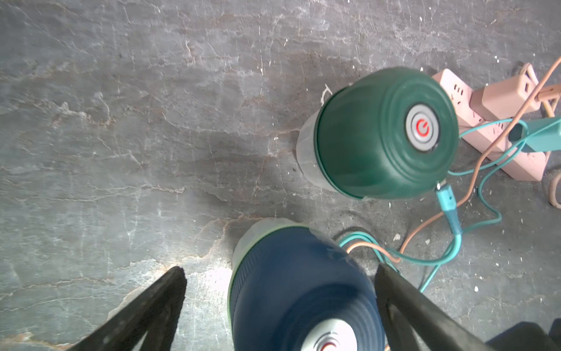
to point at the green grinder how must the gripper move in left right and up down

right by 5.6 centimetres and up by 4.7 centimetres

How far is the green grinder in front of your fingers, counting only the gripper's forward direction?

4.4 centimetres

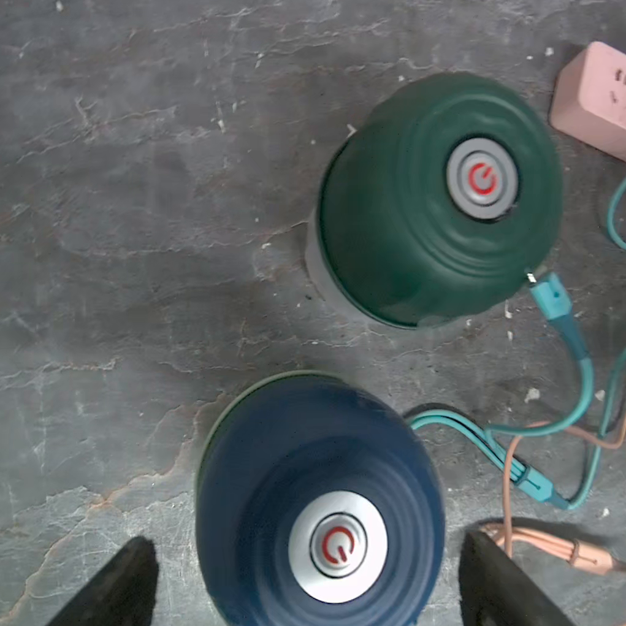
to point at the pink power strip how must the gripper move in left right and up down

right by 18.6 centimetres and up by 9.5 centimetres

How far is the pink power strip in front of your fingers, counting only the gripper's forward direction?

22.8 centimetres

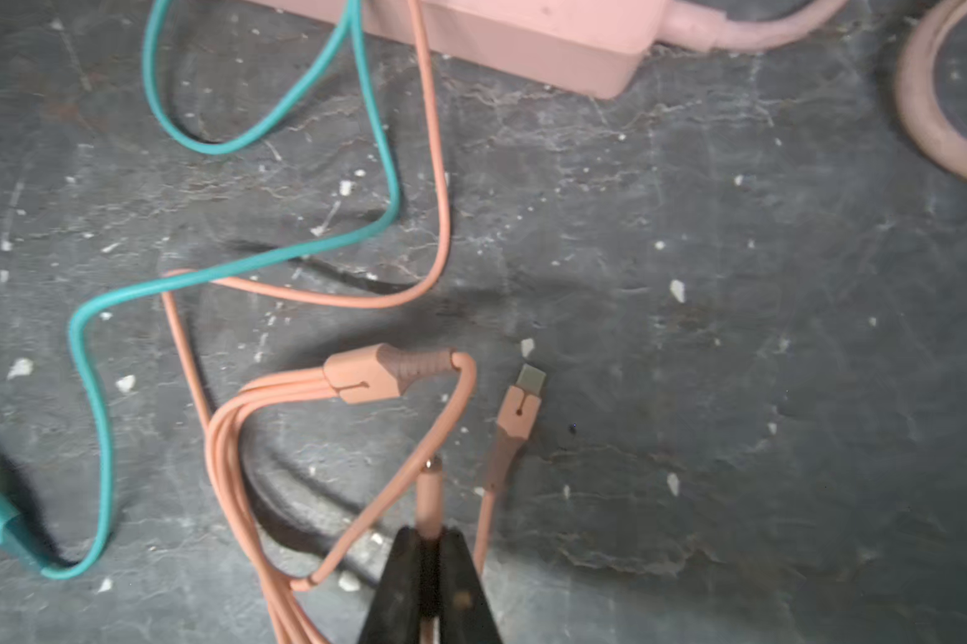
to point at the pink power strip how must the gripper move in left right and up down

right by 3.0 centimetres and up by 10.6 centimetres

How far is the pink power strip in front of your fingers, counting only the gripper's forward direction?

8.0 centimetres

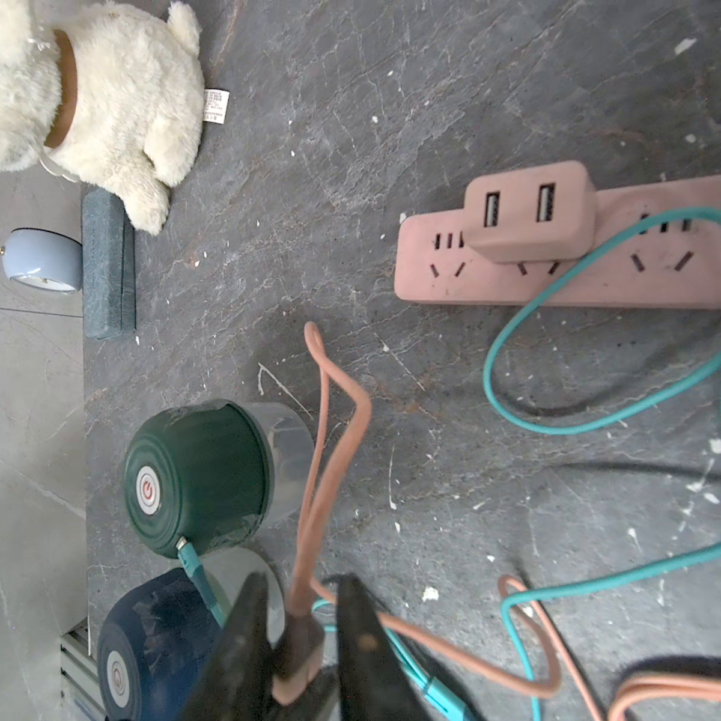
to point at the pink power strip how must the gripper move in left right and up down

right by 14.1 centimetres and up by 4.8 centimetres

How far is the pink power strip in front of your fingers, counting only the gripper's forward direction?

9.4 centimetres

